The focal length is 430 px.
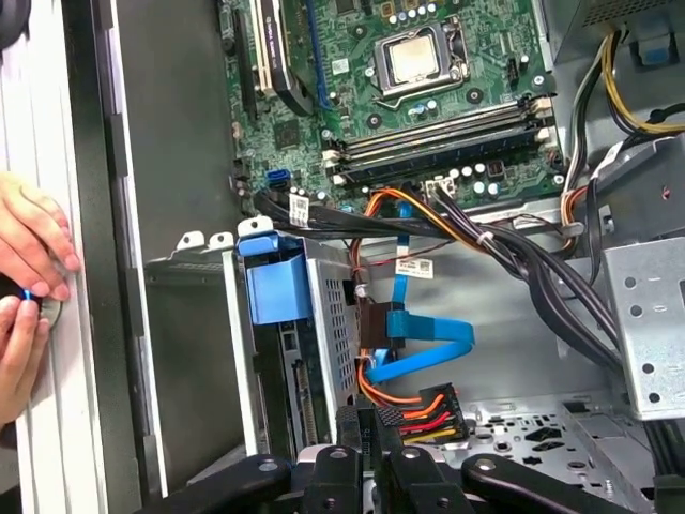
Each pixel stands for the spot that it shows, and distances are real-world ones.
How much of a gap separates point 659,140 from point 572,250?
11.3cm

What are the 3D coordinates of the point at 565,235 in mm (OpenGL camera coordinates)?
(143, 18, -267)

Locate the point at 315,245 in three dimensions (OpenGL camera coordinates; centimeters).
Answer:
(-1.3, 0.9, -21.3)

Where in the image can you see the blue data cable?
(427, 358)

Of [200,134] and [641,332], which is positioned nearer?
[641,332]

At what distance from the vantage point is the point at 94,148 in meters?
0.200

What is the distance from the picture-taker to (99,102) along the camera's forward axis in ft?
0.660

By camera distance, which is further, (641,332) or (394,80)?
(394,80)

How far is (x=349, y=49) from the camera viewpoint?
33.8 cm

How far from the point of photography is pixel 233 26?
356 millimetres

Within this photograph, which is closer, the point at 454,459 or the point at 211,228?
the point at 454,459

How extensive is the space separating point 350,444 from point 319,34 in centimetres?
32.9

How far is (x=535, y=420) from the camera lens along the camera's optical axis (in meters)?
0.285

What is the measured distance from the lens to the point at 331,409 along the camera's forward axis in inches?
7.64

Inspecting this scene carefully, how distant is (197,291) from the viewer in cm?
27.9

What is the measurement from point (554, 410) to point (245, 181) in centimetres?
29.1

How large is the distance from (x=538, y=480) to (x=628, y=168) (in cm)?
14.8

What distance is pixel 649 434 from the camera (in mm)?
164
